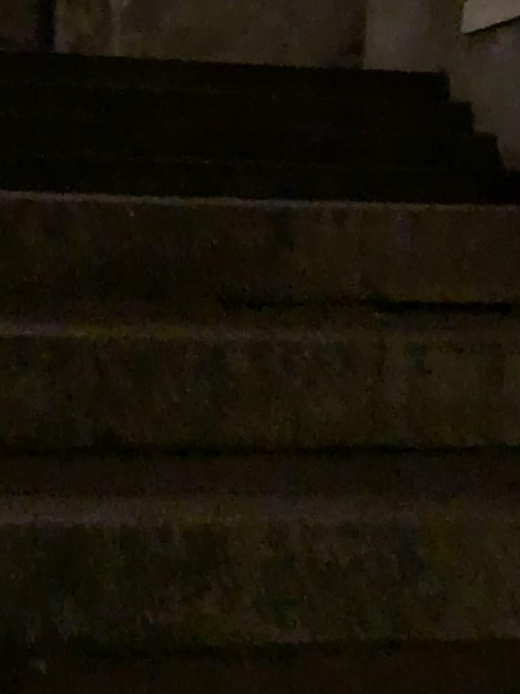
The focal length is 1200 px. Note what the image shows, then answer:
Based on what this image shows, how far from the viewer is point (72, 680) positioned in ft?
4.32

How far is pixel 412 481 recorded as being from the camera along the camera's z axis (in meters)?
1.59

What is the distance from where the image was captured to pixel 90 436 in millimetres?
1641

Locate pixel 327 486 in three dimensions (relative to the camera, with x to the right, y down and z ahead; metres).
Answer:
(0.09, 0.18, 1.56)

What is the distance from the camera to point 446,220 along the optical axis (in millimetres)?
2146

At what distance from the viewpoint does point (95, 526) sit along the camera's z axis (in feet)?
4.49

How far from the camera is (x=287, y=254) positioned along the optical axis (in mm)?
2030

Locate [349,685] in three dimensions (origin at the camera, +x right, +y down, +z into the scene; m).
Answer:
(0.10, 0.38, 1.34)

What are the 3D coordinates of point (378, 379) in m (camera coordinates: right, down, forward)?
(0.17, 0.05, 1.72)

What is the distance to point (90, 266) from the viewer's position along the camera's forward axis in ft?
6.33

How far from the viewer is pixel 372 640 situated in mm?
1436

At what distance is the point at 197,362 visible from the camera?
1.68 metres
